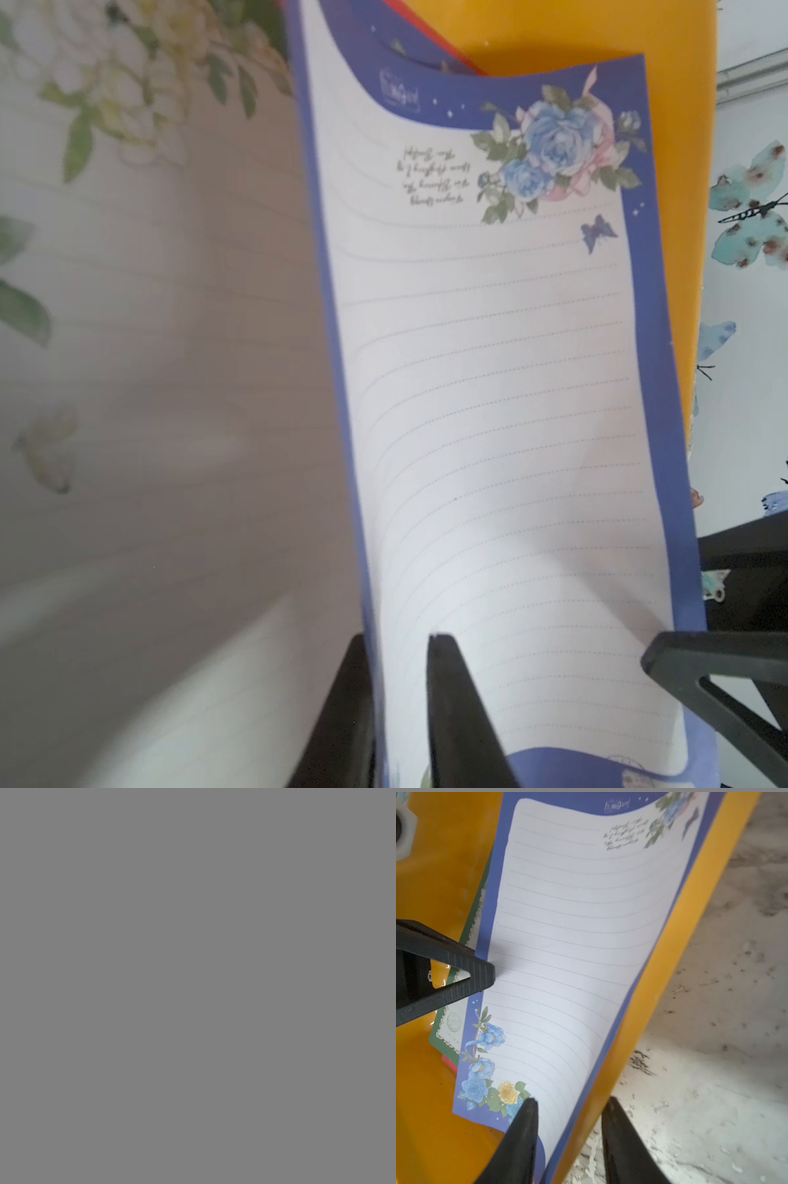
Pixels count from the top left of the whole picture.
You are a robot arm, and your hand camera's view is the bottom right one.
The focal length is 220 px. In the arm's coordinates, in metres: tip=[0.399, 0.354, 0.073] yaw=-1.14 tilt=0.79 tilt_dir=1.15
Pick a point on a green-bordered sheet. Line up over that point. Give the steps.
Green-bordered sheet: at (449, 1025)
Going straight down, the gripper lands at: (618, 1075)
Gap right in the picture: about -0.178 m
Gap up in the picture: about 0.025 m
Picture right, in the arm's axes = (cos(yaw), sin(yaw)) = (cos(-1.14), sin(-1.14)) = (0.418, -0.909)
Picture up, in the arm's axes = (-sin(yaw), cos(yaw)) = (0.909, 0.418)
Move = gap right * picture right + gap up * picture up = -0.178 * (0.418, -0.909) + 0.025 * (0.909, 0.418) = (-0.052, 0.172) m
New position = tip + move = (0.399, 0.354) + (-0.052, 0.172) = (0.347, 0.526) m
Distance to move = sqrt((-0.052)^2 + 0.172^2) = 0.180 m
Already lined up (within 0.02 m)? 0.180 >= 0.02, so no
